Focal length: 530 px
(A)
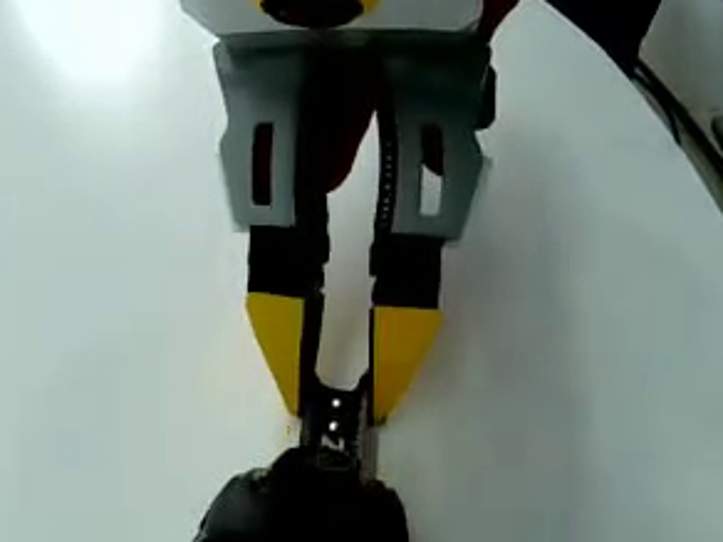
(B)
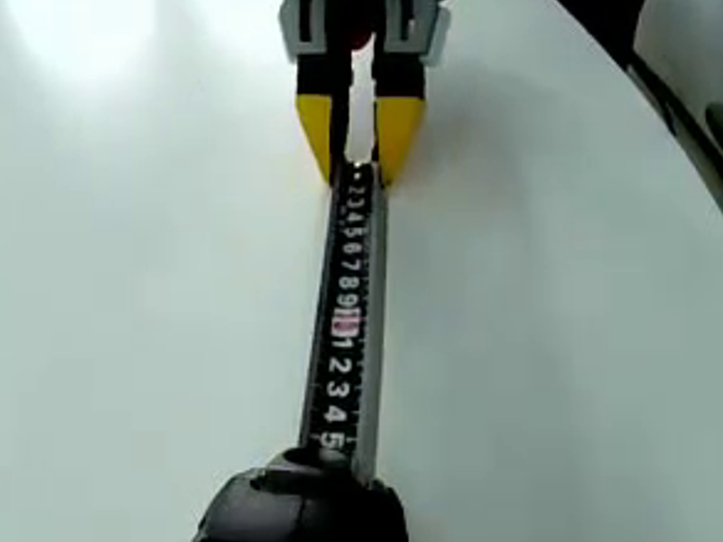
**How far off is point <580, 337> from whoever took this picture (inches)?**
8.4 inches

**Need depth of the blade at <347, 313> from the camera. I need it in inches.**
8.2 inches

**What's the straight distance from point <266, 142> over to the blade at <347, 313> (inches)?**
5.6 inches

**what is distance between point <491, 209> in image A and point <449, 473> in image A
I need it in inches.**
5.7 inches

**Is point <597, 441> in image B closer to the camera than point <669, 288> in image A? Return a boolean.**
true

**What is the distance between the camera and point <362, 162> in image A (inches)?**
11.6 inches

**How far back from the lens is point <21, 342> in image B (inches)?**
8.0 inches

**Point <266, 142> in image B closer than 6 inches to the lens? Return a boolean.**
false

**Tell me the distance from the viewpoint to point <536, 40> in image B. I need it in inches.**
17.0 inches

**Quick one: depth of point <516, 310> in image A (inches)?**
8.8 inches

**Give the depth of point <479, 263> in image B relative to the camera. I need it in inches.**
9.4 inches

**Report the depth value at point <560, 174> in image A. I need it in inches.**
11.6 inches

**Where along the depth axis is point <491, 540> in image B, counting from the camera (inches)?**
6.2 inches

